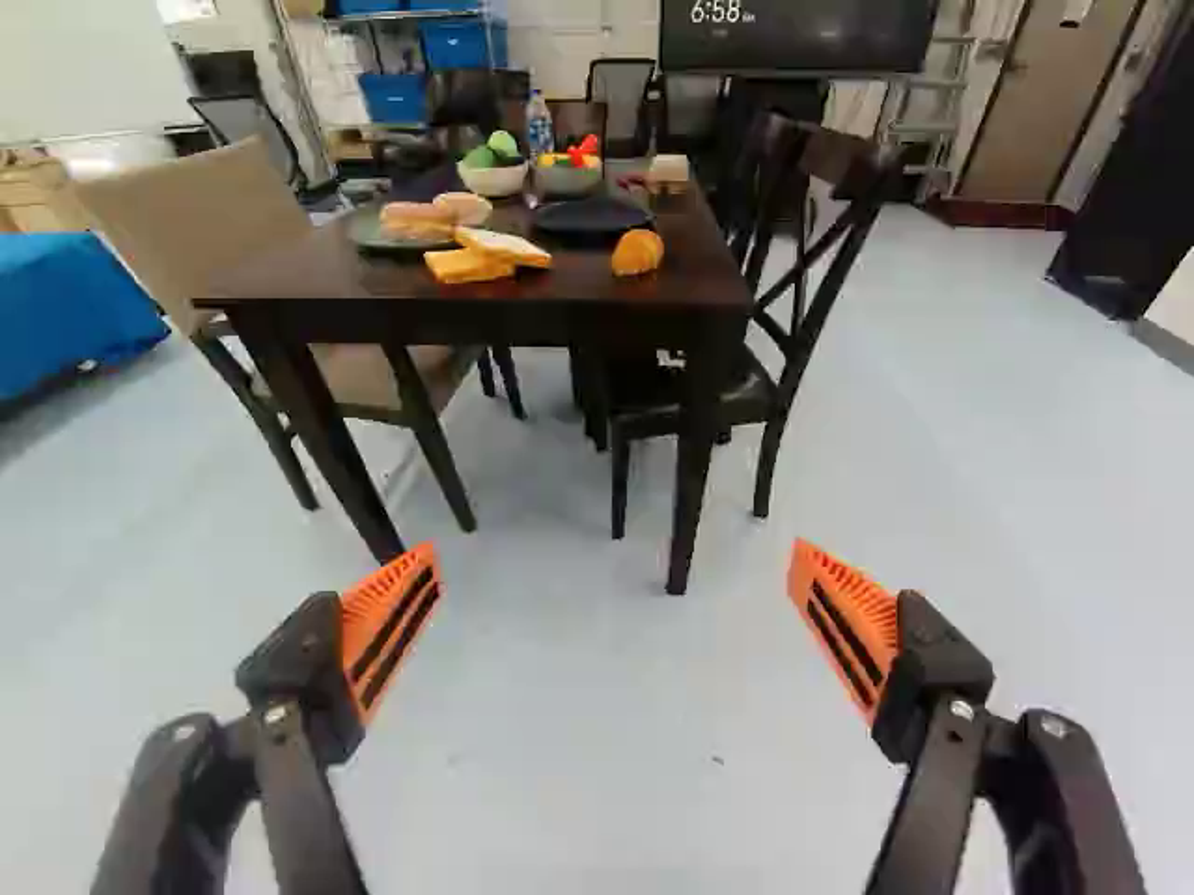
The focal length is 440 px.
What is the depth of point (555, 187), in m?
1.01
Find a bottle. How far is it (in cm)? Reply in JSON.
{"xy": [540, 125], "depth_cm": 100.6}
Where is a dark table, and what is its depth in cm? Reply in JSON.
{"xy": [506, 323], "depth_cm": 62.0}
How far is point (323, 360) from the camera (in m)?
1.04
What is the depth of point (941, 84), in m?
3.49
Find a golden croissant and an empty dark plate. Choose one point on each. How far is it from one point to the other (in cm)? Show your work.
Golden croissant: at (637, 254), depth ≈ 65.6 cm
Empty dark plate: at (590, 219), depth ≈ 88.2 cm
Offset across the image ≈ 19.8 cm
Depth offset = 88.2 - 65.6 = 22.6 cm
Distance = √(offset across the image² + depth offset²) = √(19.8² + 22.6²) = 30.0 cm
